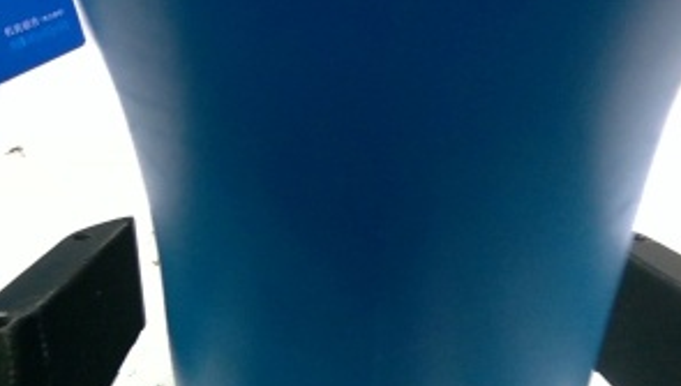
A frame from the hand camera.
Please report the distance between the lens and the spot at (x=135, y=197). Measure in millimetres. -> 218 millimetres
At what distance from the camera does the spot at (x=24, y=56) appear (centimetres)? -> 32.9 centimetres
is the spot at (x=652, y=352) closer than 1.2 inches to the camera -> no
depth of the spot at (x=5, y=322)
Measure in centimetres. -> 5.8 centimetres
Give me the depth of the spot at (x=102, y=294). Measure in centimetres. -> 7.8 centimetres
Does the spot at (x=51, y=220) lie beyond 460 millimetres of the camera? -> no
